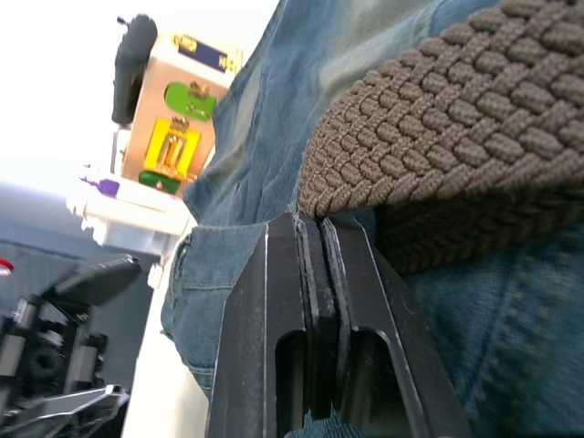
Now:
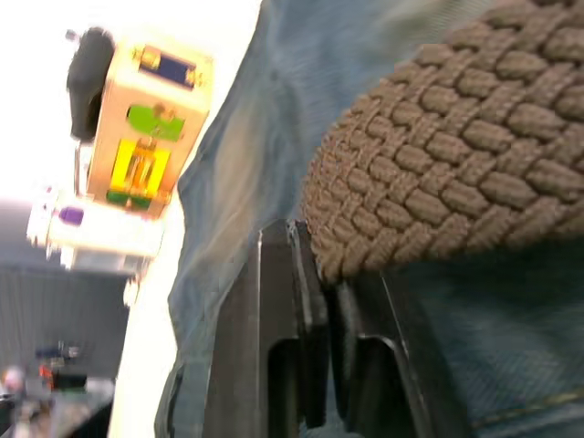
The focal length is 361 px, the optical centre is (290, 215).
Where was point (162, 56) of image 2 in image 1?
[198, 44]
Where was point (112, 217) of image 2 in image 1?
[144, 194]
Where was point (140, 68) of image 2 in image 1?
[179, 52]
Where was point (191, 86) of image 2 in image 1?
[223, 70]
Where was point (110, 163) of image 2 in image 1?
[145, 143]
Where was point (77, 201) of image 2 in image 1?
[113, 176]
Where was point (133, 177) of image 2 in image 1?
[165, 157]
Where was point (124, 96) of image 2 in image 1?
[164, 73]
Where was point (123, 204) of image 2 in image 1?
[154, 186]
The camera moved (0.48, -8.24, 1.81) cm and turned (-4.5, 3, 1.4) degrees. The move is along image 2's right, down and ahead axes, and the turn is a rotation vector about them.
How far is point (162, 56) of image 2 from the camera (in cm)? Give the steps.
In image 1: (198, 44)
Lens distortion: small
Without the rotation = (198, 44) rotated by (4.5, -3, -1.4) degrees = (168, 8)
Disparity in y = 8 - 56 = -48 px
Pixels from centre = 8 - 215 = -207 px
Depth = (focal length * move down - pixels from centre * move ahead) / disparity = (361 * (-8.24) - (-207) * 1.81) / (-48) = (-2974.64 - (-374.67)) / (-48) = -2599.97 / (-48) = 54.2 cm
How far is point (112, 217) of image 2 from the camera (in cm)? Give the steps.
In image 1: (144, 194)
Lens distortion: small
Without the rotation = (144, 194) rotated by (4.5, -3, -1.4) degrees = (119, 168)
Disparity in y = 168 - 217 = -49 px
Pixels from centre = 168 - 215 = -47 px
Depth = (focal length * move down - pixels from centre * move ahead) / disparity = (361 * (-8.24) - (-47) * 1.81) / (-49) = (-2974.64 - (-85.07)) / (-49) = -2889.57 / (-49) = 59.0 cm
